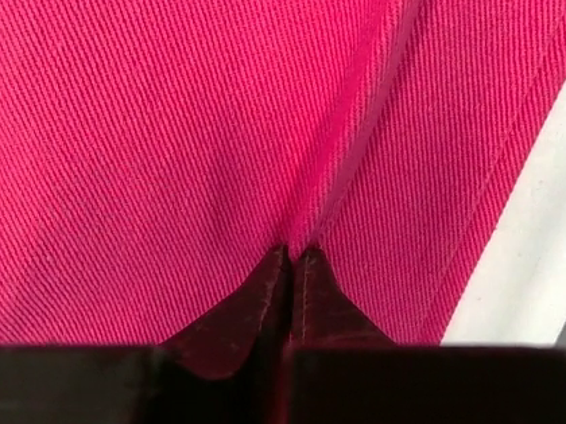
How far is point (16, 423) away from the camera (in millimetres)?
33

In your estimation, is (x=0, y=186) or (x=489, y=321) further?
(x=489, y=321)

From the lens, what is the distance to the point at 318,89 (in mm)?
133

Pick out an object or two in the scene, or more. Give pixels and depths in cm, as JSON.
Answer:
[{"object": "trousers", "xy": [166, 76], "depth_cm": 12.9}]

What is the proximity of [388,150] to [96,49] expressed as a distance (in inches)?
2.99

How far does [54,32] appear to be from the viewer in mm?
124

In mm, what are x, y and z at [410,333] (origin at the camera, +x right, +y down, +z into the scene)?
(39, 37, 161)

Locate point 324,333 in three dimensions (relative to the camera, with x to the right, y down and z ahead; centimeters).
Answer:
(0.7, 2.0, 8.6)

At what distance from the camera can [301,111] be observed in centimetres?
13.5

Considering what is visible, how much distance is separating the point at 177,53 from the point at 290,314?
0.070 meters

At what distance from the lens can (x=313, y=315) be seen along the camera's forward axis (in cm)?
9.4

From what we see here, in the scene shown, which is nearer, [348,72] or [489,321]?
[348,72]

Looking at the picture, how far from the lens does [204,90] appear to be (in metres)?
0.131

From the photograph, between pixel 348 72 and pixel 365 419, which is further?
pixel 348 72

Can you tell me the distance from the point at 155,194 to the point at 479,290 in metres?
0.100

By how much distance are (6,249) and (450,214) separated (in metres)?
0.121

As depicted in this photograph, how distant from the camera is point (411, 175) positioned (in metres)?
0.141

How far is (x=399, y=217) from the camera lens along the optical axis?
0.146 metres
